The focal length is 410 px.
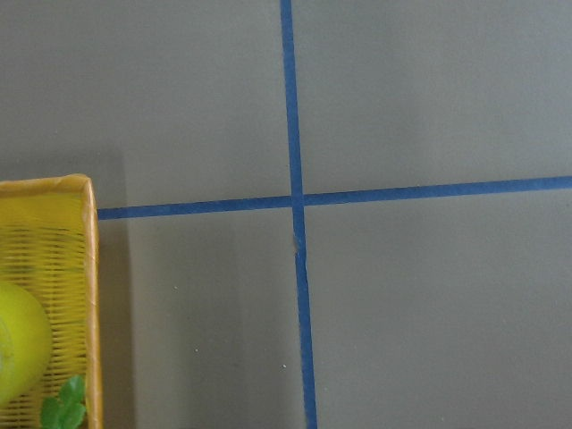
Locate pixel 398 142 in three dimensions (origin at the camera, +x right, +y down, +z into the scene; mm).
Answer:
(96, -61, 359)

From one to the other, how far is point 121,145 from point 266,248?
165 mm

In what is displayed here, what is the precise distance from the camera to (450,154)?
35.4cm

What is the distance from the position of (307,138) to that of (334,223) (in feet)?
0.259

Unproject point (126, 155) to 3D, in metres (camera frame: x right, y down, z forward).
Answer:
(-0.147, -0.053, 0.379)

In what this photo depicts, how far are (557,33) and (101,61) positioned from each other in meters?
0.408

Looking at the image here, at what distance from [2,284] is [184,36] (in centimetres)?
27.4

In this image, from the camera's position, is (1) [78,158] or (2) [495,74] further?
(1) [78,158]

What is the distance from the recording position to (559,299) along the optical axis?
13.41 inches

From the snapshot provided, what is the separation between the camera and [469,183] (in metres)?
0.353

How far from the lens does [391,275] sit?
353mm

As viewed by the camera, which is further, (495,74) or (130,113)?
(130,113)

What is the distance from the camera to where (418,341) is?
13.68 inches

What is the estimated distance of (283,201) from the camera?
36.5cm

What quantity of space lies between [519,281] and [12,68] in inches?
19.68

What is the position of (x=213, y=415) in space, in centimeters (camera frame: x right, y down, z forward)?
(-6.4, 17.4, 35.6)

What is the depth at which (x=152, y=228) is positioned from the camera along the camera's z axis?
0.371 meters

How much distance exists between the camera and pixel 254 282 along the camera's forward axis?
14.25 inches

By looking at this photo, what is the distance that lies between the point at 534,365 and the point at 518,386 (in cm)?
2.2

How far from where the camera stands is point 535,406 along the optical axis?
33.7 cm
